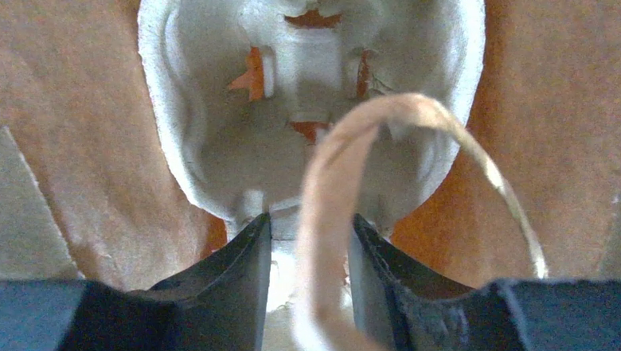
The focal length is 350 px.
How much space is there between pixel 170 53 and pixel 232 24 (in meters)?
0.028

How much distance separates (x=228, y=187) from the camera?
0.442ft

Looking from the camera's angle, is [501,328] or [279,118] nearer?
[501,328]

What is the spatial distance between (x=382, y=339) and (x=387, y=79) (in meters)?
0.095

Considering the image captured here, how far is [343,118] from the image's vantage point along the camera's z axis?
141 millimetres

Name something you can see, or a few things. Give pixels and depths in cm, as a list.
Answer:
- carrier (305, 112): 14.7 cm

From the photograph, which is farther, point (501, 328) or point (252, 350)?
point (252, 350)

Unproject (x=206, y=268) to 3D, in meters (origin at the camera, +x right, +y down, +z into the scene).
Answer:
(-0.026, 0.024, 0.087)

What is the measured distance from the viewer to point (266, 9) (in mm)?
124

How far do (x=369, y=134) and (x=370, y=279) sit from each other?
0.068 meters

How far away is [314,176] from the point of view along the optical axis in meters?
0.142

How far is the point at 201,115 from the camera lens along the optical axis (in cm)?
12.3

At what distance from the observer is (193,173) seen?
126 mm

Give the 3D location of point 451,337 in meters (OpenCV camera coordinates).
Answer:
(0.019, 0.022, 0.045)

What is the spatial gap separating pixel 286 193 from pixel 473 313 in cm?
10.5

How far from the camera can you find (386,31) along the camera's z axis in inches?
4.85

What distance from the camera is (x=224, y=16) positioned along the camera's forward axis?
118mm

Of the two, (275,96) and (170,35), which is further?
(275,96)
